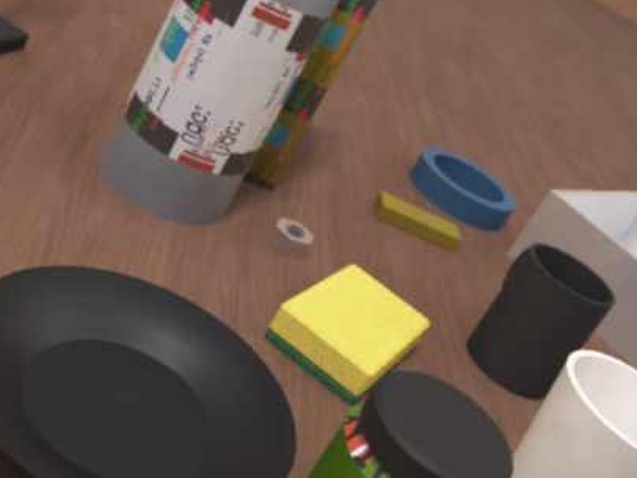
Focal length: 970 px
Is the plate located at (123, 395) nearer the camera than the spot at (99, 195), or is it the reverse?
Options: the plate located at (123, 395) | the spot at (99, 195)

the plate located at (123, 395)

Is the spot at (105, 334) less than 750 millimetres out from the lens?
Options: Yes | No

Yes

what is distance of the spot at (360, 331) to the camera
Options: 65 millimetres | 134 millimetres | 273 millimetres | 559 millimetres

559 millimetres

Can you see whether the spot at (441, 146) or the spot at (294, 262) is farther from the camera?
Options: the spot at (441, 146) | the spot at (294, 262)

the spot at (441, 146)

Give me the range from the camera to the spot at (363, 281).
Options: 613 millimetres | 1111 millimetres

613 millimetres

I need to know: is the spot at (207, 101) over 1000 millimetres from the camera?
Options: No | Yes

No

